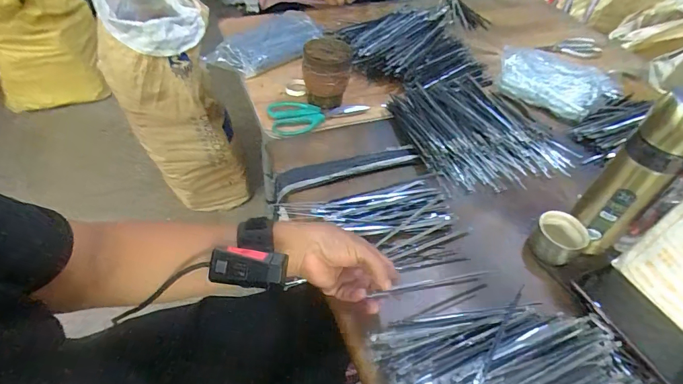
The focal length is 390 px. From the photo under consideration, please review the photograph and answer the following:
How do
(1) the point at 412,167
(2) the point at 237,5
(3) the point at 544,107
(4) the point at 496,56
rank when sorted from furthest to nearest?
(2) the point at 237,5 → (4) the point at 496,56 → (3) the point at 544,107 → (1) the point at 412,167

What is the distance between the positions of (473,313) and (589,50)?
858mm

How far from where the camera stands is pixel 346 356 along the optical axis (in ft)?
2.643

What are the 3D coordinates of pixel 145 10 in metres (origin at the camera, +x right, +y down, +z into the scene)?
(-0.519, -0.482, 1.046)

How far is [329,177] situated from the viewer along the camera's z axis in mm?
608

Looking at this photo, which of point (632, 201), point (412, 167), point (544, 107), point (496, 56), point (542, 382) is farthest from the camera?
point (496, 56)

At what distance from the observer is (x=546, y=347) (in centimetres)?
40.5

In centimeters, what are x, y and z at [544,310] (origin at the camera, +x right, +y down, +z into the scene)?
(23.7, 13.8, 45.9)

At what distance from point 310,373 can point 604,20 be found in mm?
1835

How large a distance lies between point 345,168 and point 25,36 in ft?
4.492

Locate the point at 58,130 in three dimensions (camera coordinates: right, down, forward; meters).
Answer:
(-1.101, -0.240, 1.536)

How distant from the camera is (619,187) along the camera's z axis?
48.0 centimetres

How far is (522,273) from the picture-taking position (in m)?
0.531

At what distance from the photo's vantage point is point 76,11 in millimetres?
1371

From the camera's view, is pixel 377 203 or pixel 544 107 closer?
pixel 377 203

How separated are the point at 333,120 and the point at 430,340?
424 millimetres

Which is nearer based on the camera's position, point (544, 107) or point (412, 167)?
point (412, 167)

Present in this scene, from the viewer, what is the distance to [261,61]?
0.769m

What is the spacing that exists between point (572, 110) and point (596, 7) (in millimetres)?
1046

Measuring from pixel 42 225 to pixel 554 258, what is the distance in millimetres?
565

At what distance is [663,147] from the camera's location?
433 millimetres

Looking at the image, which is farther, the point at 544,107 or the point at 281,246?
the point at 544,107

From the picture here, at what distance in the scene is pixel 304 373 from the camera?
806 millimetres
